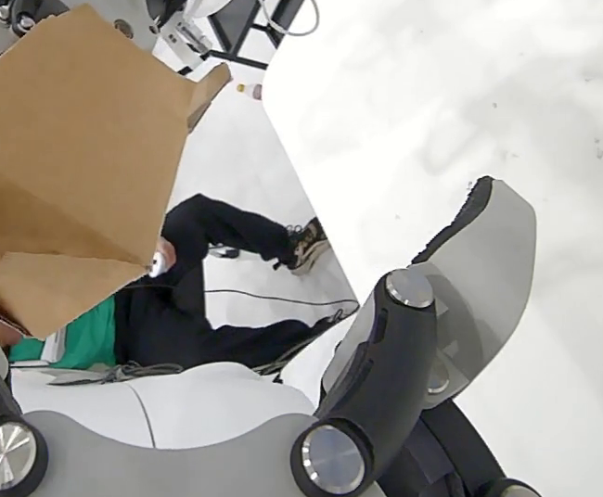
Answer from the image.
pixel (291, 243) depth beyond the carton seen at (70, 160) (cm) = 143
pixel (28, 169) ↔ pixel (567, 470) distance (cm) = 37
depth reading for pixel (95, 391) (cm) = 44
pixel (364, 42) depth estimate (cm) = 50
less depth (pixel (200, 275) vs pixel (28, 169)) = pixel (28, 169)
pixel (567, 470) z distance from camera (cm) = 34
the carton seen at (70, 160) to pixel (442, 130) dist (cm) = 36
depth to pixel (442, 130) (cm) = 42
